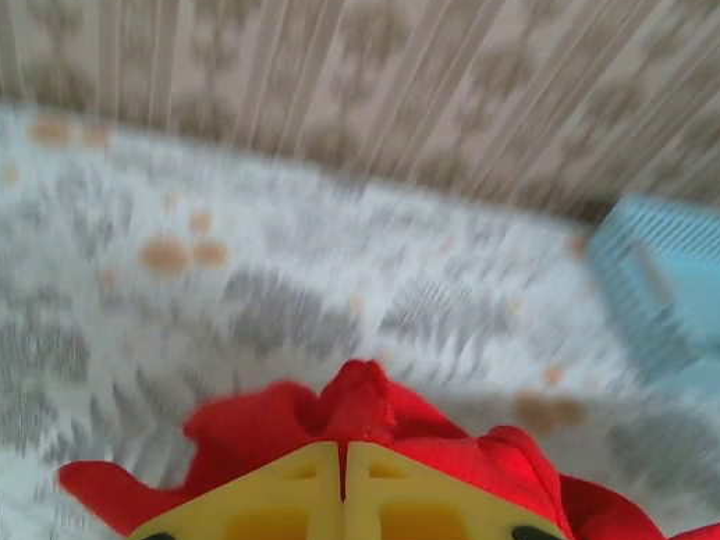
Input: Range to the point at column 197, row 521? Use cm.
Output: 6.6 cm.
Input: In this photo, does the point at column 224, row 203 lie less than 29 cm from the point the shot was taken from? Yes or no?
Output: No.
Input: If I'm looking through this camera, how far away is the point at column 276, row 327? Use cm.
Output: 46.9 cm.
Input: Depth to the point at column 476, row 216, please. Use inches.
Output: 26.1 in.
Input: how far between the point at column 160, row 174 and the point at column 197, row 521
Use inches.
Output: 20.1 in.
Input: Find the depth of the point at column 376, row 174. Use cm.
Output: 65.3 cm.
